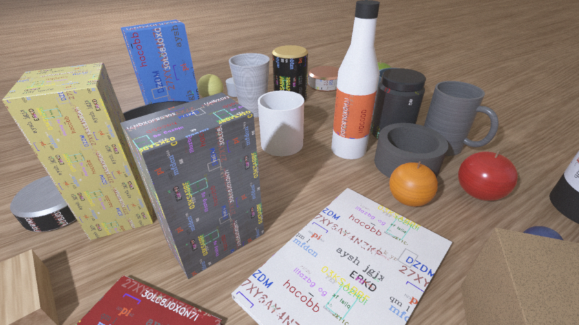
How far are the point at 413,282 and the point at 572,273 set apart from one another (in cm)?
12.9

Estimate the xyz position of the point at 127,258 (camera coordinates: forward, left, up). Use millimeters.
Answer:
(360, 190, -113)

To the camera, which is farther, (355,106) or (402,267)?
(355,106)

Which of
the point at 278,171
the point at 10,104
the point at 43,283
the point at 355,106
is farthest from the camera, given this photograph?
the point at 278,171

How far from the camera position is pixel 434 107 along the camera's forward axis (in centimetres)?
49.3

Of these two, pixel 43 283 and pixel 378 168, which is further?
pixel 378 168

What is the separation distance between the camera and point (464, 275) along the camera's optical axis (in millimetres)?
339

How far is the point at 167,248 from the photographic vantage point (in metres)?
0.37

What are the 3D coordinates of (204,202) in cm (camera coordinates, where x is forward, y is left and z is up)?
(29.8, 8.3, -3.9)

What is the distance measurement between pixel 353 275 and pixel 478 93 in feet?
1.19

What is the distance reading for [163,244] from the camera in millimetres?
376

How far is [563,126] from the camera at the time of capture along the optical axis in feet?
1.93

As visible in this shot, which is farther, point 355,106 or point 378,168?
point 378,168

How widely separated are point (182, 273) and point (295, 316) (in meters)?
0.14

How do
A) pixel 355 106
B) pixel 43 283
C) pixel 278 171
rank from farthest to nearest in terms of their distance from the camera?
pixel 278 171
pixel 355 106
pixel 43 283

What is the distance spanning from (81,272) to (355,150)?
0.40 m

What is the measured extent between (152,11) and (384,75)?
139.7 centimetres

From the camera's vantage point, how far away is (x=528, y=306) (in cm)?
21.3

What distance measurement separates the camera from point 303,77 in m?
0.64

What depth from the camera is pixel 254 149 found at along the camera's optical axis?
0.31 meters

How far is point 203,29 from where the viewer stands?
1.20 m

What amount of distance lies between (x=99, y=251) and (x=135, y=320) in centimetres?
11.8

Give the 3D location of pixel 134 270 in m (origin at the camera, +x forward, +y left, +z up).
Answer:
(0.347, 0.176, -0.123)
